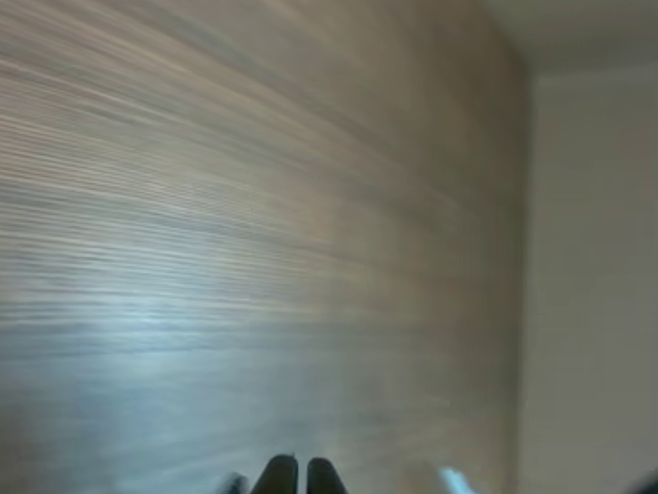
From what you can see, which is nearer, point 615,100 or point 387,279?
point 387,279

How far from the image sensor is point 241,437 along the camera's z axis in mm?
362

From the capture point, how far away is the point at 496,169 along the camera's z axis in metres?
0.796

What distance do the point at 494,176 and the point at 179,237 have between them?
0.564 m

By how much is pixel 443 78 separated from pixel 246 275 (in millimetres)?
377

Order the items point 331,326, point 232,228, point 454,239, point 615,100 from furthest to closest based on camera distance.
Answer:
point 615,100 → point 454,239 → point 331,326 → point 232,228

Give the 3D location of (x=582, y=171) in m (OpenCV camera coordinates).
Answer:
(0.384, -0.114, 0.906)

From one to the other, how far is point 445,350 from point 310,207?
0.307 m

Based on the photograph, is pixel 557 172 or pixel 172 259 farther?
pixel 557 172

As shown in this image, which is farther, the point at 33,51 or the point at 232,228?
the point at 232,228

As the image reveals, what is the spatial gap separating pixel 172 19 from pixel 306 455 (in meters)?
0.302

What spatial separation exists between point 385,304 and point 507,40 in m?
0.492

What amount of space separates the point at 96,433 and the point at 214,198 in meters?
0.143

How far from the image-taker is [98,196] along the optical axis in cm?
27.5

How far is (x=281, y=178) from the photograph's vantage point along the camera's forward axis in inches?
15.60

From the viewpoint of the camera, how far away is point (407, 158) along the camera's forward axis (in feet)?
1.854

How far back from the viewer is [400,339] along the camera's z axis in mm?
555

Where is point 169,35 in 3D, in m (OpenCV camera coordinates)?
(-0.085, -0.112, 0.314)

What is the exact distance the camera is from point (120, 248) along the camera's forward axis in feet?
0.936

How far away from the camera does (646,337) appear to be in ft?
2.749

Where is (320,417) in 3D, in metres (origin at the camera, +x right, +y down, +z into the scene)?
(-0.006, 0.129, 0.440)

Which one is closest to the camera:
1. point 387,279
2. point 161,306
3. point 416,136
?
point 161,306

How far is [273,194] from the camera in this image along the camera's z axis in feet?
1.281
